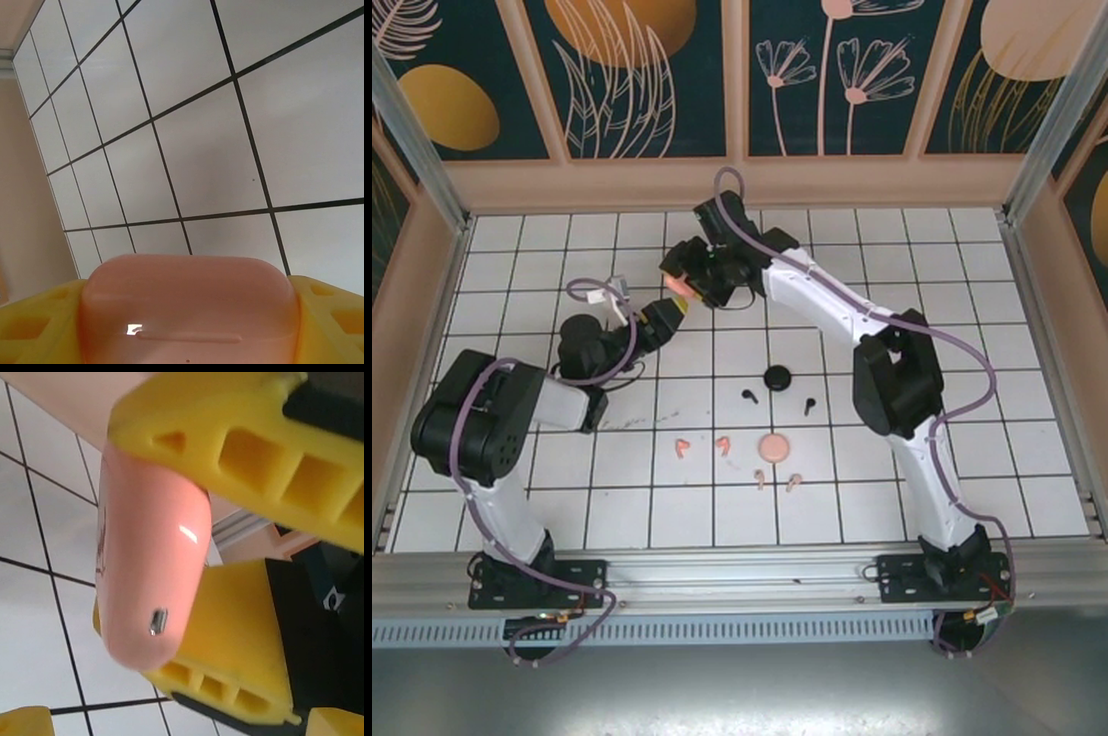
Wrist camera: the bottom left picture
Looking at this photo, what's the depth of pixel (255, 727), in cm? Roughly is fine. 13 cm
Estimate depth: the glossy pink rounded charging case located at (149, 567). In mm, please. 90 mm
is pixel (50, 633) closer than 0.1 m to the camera no
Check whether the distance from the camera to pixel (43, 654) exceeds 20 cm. yes
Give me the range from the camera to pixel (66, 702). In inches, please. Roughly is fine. 10 in
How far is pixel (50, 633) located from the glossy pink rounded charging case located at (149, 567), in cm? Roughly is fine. 21 cm
